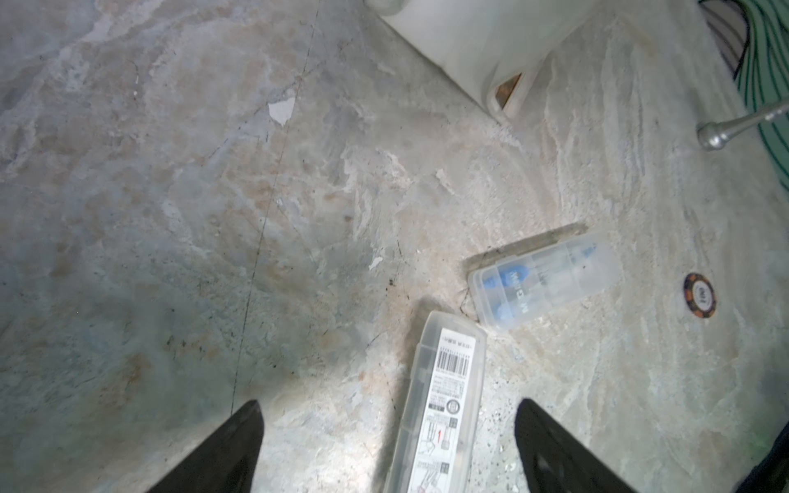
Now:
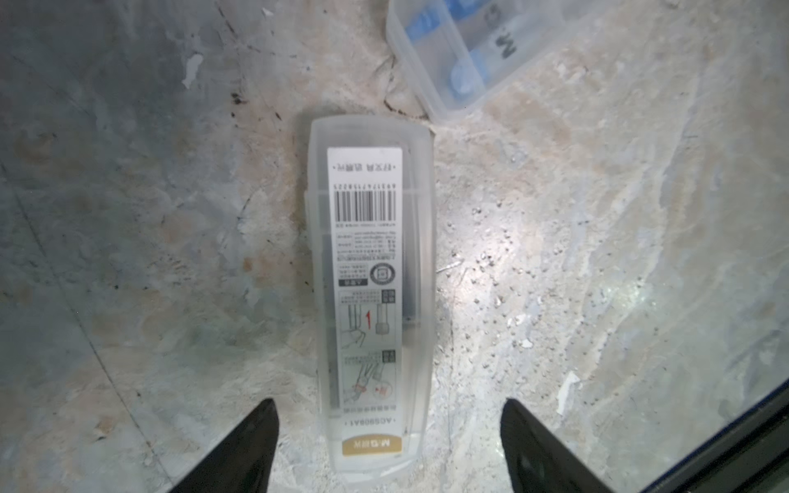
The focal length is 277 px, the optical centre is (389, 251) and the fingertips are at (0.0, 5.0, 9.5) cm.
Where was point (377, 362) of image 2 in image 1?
[437, 471]
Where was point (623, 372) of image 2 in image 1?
out of view
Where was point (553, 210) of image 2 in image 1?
[534, 394]
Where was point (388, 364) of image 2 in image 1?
[443, 474]
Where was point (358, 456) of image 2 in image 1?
out of view
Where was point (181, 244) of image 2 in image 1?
[329, 350]
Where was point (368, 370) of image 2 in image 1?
[430, 476]
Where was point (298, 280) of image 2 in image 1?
[387, 396]
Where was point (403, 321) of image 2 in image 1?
[457, 444]
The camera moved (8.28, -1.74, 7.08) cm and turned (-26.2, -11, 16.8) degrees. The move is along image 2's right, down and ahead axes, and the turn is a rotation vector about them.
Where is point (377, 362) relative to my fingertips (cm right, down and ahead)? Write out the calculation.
Same point in image 1: (437, 471)
Lens distortion: small
Without the rotation = (437, 471) rotated by (26.2, 11, -16.8) degrees = (516, 294)
Parallax in x = 516 - 377 = 139 px
Pixels from centre = 516 - 389 = 127 px
Depth = (focal length * move right - pixels from centre * move ahead) / parallax = (277 * 8.28 - 127 * 7.08) / 139 = (2293.56 - 899.16) / 139 = 1394.4 / 139 = 10.0 cm
Right of the camera ~ -0.4 cm
Down from the camera ~ 3.8 cm
From the fingertips = (right, down, depth) - fingertips = (-0.4, 3.8, 10.0) - (0.0, 5.0, 9.5) = (-0.4, -1.2, 0.5) cm
Is that point where the fingertips would close? maybe
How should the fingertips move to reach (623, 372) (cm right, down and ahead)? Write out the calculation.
Same point in image 1: out of view, so can't triangulate
Depth by eye ~ 13.6 cm
Right of the camera ~ 11.5 cm
Down from the camera ~ 5.5 cm
From the fingertips = (right, down, depth) - fingertips = (11.5, 5.5, 13.6) - (0.0, 5.0, 9.5) = (11.5, 0.5, 4.1) cm
Is that point where the fingertips would close? no
